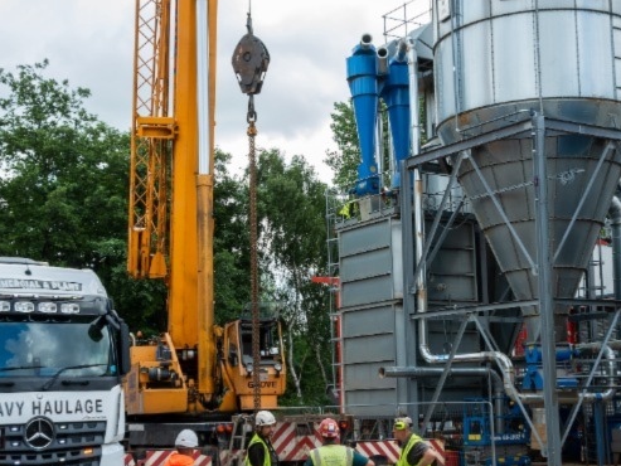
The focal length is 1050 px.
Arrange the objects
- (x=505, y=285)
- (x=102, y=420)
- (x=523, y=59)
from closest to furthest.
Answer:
(x=102, y=420) → (x=523, y=59) → (x=505, y=285)

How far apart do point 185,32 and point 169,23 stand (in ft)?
4.58

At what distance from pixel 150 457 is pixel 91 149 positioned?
2827 centimetres

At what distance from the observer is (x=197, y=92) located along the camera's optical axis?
18.4 metres

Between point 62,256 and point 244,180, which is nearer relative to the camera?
point 62,256

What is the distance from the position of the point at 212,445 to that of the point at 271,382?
1.50 meters

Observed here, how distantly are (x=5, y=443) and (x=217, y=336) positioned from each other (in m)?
7.42

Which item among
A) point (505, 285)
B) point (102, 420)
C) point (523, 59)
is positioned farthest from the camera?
point (505, 285)

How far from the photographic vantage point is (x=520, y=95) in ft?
77.4

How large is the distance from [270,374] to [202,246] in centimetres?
248

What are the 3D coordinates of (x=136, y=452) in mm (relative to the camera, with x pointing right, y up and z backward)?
(-3063, -3873, -18463)

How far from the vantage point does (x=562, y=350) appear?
25.7m

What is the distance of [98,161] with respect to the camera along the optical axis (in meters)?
43.0

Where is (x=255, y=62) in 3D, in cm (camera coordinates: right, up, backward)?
(-79, 244, -1516)

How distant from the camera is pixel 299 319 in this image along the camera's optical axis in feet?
172

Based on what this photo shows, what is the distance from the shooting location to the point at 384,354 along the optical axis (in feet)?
89.7

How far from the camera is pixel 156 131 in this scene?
18.9m

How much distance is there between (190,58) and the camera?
18.4m

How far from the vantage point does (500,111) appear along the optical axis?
23.8 m

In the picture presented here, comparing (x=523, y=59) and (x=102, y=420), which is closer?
(x=102, y=420)

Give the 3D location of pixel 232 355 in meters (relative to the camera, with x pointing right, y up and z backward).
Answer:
(-1.35, -2.12, -18.13)

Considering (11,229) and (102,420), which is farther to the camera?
(11,229)

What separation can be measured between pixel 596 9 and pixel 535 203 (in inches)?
191
